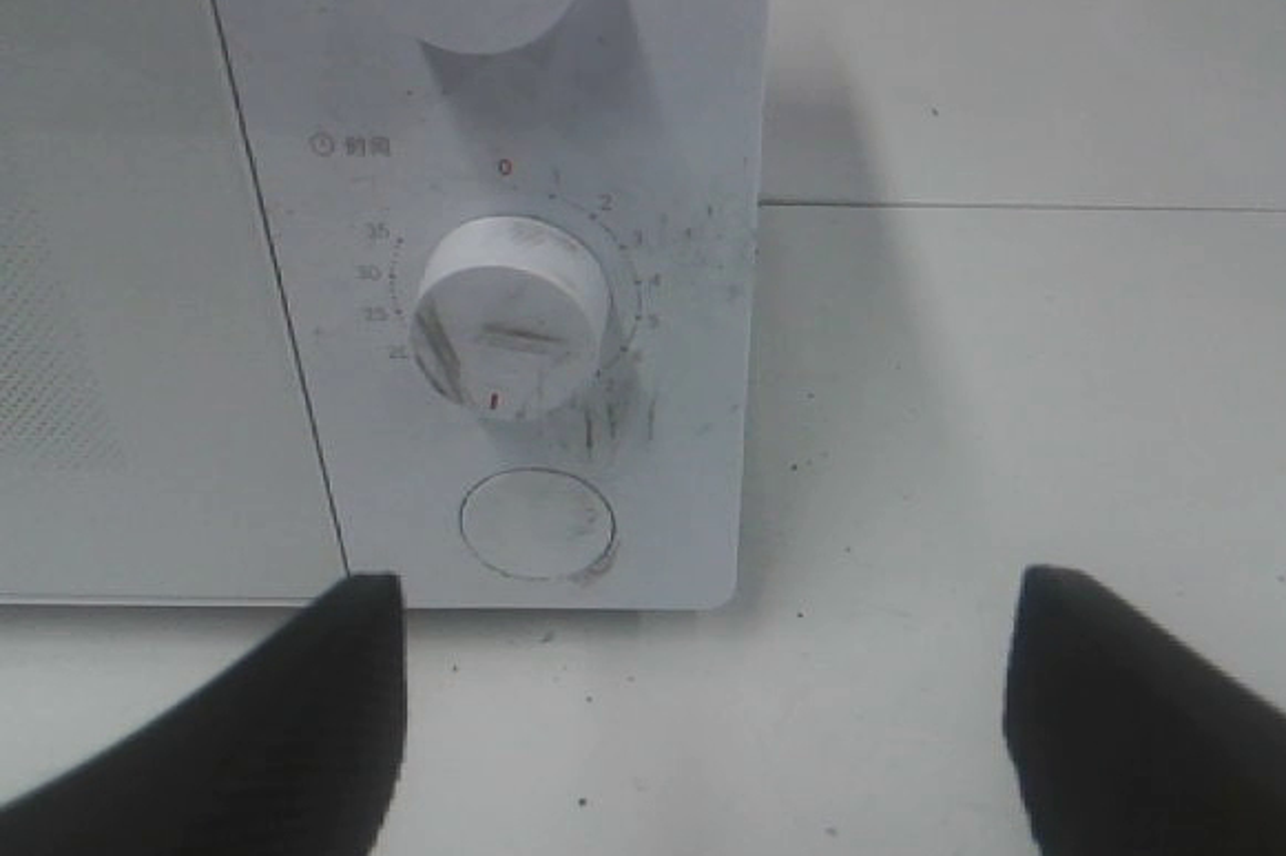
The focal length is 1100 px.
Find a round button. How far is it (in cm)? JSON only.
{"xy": [534, 527], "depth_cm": 25.8}
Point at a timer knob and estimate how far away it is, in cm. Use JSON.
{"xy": [516, 315], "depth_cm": 20.6}
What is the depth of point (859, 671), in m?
0.281
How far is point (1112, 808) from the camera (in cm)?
9.7
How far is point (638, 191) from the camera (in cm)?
20.9
